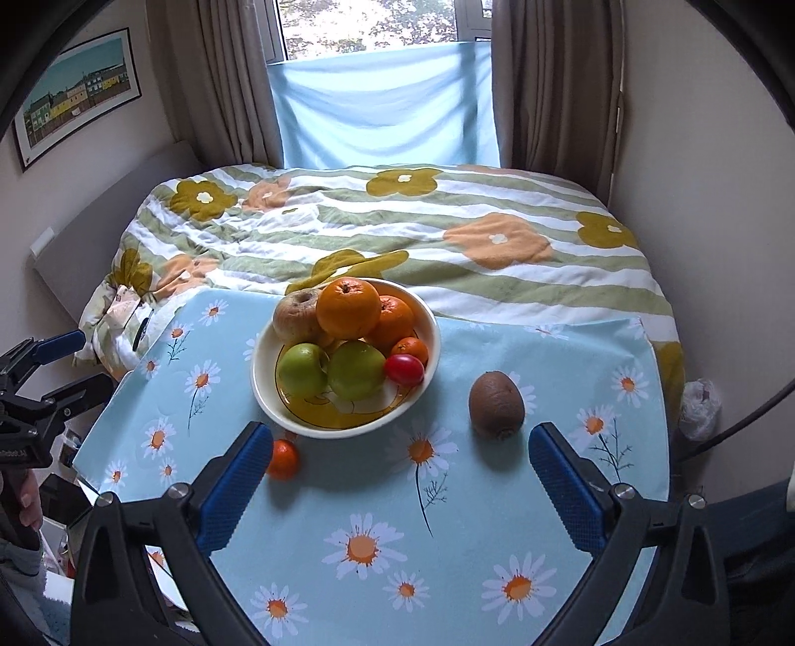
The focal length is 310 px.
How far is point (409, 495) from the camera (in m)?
0.24
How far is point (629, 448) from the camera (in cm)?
22.5
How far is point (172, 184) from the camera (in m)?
0.93
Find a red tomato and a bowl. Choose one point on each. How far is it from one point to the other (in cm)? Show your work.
Red tomato: pixel (404, 368), depth ≈ 25.9 cm
Bowl: pixel (324, 418), depth ≈ 28.2 cm
Gap across the image ≈ 9.2 cm
Depth gap = 28.2 - 25.9 = 2.3 cm
Straight-line distance = √(gap across the image² + depth gap²) = √(9.2² + 2.3²) = 9.5 cm
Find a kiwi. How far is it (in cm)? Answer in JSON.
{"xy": [495, 398], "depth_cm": 24.8}
